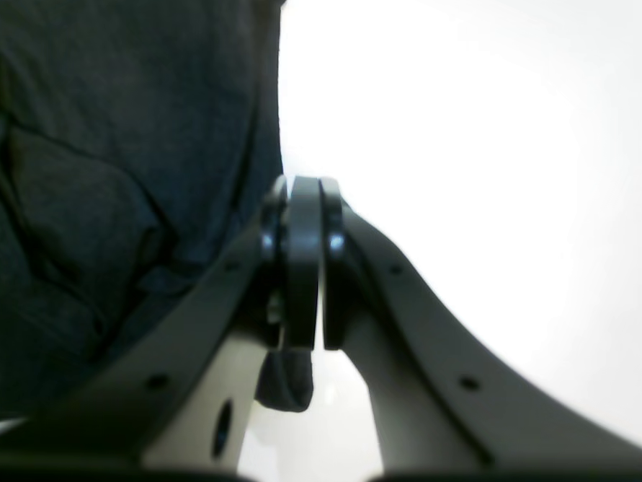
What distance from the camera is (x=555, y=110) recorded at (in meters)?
0.203

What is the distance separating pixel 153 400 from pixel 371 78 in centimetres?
18.8

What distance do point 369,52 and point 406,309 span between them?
168 millimetres

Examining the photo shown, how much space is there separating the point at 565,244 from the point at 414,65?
0.121 metres

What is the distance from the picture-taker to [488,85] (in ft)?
0.662

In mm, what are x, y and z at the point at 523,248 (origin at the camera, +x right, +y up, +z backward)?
(105, -4, -207)

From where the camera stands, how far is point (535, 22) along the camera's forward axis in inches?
7.89

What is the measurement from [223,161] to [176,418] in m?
0.148

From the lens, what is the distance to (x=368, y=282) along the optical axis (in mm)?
84

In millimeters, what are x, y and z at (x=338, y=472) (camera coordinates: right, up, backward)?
(9, -121, -206)

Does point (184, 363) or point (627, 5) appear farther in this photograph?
point (627, 5)

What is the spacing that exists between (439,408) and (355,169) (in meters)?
0.161

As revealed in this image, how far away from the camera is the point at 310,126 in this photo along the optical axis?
7.99 inches

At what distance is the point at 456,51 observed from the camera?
0.658 feet

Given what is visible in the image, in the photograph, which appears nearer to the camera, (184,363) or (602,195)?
(184,363)

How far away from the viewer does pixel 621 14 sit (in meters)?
0.202

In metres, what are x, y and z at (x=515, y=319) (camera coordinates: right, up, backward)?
(0.101, -0.041, -0.208)

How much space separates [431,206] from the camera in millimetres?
206

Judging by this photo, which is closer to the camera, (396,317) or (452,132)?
(396,317)

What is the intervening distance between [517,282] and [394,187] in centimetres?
8.1

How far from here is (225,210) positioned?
0.599 feet
